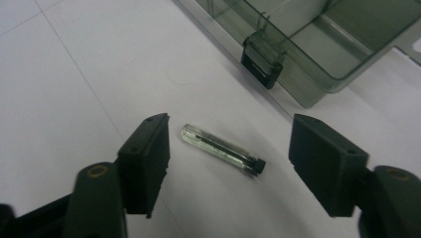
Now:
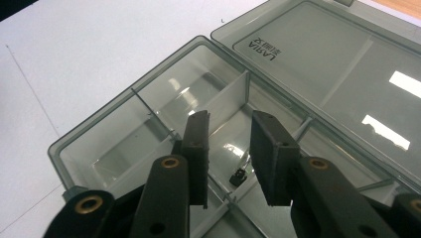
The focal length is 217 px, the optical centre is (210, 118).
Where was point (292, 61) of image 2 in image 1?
out of view
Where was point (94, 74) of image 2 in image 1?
out of view
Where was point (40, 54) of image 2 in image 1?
out of view
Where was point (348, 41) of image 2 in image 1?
out of view
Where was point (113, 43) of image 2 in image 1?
out of view
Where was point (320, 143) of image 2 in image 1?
out of view
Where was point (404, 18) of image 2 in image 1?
out of view
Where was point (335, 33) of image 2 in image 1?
out of view
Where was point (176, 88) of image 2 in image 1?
out of view
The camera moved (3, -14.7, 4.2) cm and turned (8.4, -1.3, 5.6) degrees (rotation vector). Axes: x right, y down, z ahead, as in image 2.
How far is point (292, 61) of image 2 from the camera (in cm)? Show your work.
In image 1: out of view, so can't triangulate
Depth ≈ 18.6 cm
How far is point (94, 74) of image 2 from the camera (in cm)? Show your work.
In image 1: out of view, so can't triangulate
Depth ≈ 21.0 cm
